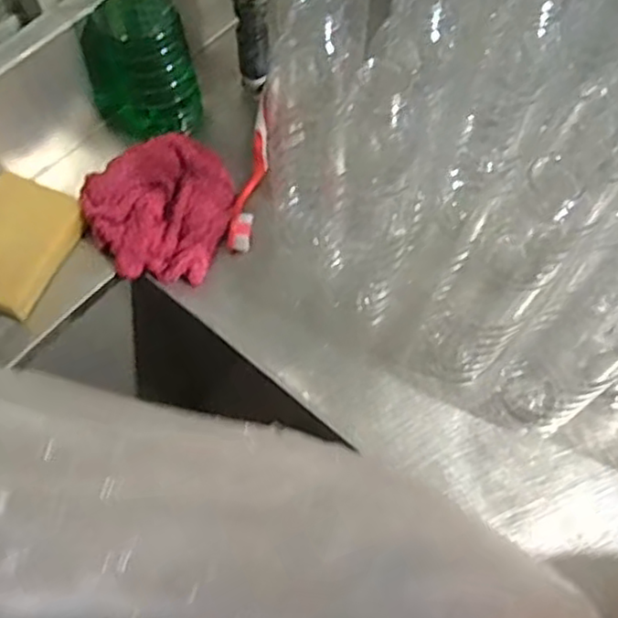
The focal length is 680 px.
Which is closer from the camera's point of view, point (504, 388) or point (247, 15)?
point (504, 388)

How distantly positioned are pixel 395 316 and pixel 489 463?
0.418 feet

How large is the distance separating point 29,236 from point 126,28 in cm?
17.1

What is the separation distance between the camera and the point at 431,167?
0.54 m

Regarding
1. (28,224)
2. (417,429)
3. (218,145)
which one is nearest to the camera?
(417,429)

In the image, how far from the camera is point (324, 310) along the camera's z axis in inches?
20.50

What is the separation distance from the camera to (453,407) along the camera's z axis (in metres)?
0.48

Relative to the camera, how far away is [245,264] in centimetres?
53.6

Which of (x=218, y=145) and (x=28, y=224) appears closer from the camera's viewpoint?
(x=28, y=224)

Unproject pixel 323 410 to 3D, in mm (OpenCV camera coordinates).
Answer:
(10, 73, 481)

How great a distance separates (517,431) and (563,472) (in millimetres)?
42

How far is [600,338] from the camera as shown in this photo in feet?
1.63

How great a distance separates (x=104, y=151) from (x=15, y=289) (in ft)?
0.58

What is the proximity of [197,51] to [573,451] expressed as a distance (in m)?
0.47

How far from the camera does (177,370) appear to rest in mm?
586

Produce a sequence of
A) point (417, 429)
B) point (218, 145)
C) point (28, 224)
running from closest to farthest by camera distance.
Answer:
point (417, 429), point (28, 224), point (218, 145)

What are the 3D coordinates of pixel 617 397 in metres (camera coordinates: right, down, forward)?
(0.225, 0.065, 0.488)

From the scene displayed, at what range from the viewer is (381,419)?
0.48 meters

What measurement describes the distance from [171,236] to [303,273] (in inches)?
4.12

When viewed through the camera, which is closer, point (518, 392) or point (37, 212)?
point (518, 392)

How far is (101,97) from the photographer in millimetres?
582

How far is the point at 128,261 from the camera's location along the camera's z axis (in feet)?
1.70

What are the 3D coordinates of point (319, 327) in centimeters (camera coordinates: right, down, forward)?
(0.8, 1.5, 51.6)
